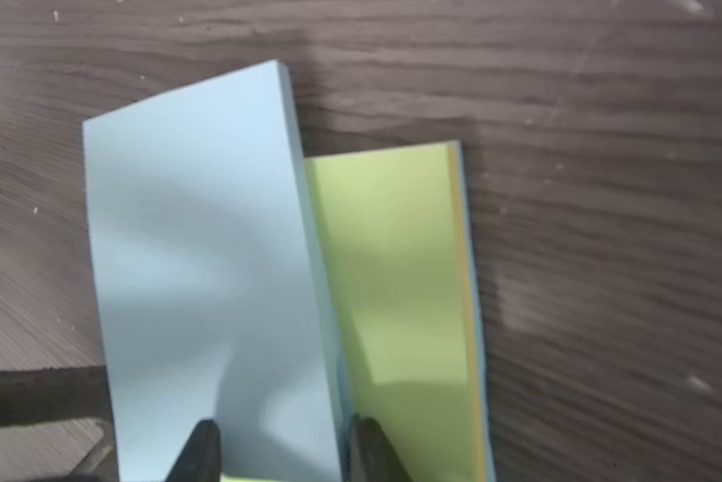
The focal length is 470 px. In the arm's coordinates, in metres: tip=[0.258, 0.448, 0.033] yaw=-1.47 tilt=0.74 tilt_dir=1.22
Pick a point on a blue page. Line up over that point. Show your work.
Blue page: pixel (222, 344)
Going straight down, the gripper lands at: (297, 442)
Offset right in the image ≈ -0.013 m
Offset up in the image ≈ 0.018 m
Image right, in the arm's axes = (cos(yaw), sin(yaw)) = (cos(-1.47), sin(-1.47)) = (0.101, -0.995)
Image up, in the arm's axes = (-sin(yaw), cos(yaw)) = (0.995, 0.101)
Move = offset right × image right + offset up × image up = -0.013 × (0.101, -0.995) + 0.018 × (0.995, 0.101) = (0.017, 0.015) m
Goal = tip + move = (0.258, 0.448) + (0.017, 0.015) = (0.275, 0.463) m
Distance to move = √(0.017² + 0.015²) = 0.023 m
Lined up before moving (within 0.02 m)? 0.023 ≥ 0.02, so no
